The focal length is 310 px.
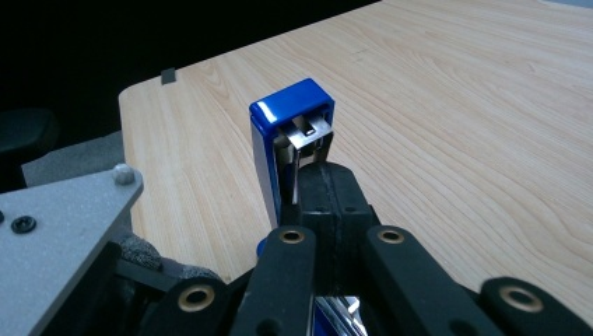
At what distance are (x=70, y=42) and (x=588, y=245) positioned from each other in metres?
1.29

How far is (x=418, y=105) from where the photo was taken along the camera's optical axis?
0.985 ft

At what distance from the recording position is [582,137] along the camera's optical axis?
0.24 metres

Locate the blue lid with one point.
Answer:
(295, 102)

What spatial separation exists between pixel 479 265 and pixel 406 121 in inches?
5.83

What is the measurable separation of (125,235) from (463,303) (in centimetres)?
12.3

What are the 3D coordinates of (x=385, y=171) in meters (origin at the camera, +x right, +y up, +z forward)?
(0.071, -0.003, 0.243)

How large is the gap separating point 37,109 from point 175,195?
204mm

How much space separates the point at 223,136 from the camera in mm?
313

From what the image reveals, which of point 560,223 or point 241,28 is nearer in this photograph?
point 560,223

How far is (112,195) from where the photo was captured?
65mm

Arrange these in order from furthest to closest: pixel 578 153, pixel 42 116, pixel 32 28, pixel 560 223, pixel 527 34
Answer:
1. pixel 32 28
2. pixel 527 34
3. pixel 42 116
4. pixel 578 153
5. pixel 560 223

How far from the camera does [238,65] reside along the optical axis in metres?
0.44

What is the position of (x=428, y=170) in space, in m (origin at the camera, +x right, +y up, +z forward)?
(0.104, -0.002, 0.237)

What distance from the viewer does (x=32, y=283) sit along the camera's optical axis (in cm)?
6.0

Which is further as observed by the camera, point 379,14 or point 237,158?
point 379,14

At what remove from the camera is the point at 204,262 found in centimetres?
20.7

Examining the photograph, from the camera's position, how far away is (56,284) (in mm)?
62
